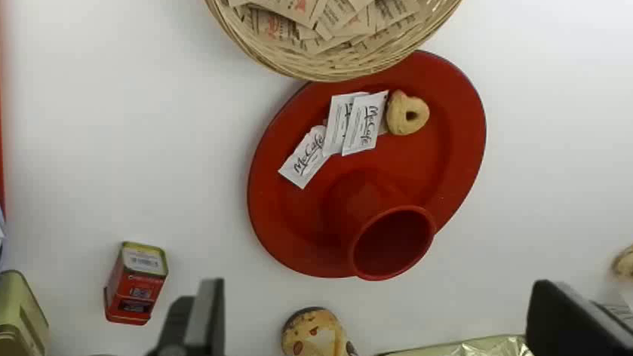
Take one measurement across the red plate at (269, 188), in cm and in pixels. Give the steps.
Physical size ≈ 26.5 cm
Edges: (251, 220), (481, 101)
Size in pixels = √((481 − 251)² + (220 − 101)²) = 259 px
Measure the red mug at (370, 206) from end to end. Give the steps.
Physical size ≈ 11.8 cm
Edges: (352, 172), (405, 270)
Size in pixels = √((405 − 352)² + (270 − 172)²) = 111 px
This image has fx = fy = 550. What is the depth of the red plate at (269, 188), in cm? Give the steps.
Distance = focal length × physical size ÷ size in pixels = 550 × 26.5 ÷ 259 = 56.3 cm
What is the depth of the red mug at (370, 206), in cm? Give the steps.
Distance = focal length × physical size ÷ size in pixels = 550 × 11.8 ÷ 111 = 58.5 cm
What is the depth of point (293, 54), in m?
0.454
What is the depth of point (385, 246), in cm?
58.5
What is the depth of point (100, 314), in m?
0.599
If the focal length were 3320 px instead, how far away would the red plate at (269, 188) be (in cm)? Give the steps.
Distance = focal length × physical size ÷ size in pixels = 3320 × 26.5 ÷ 259 = 339.7 cm
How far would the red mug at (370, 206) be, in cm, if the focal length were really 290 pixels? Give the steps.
Distance = focal length × physical size ÷ size in pixels = 290 × 11.8 ÷ 111 = 30.8 cm
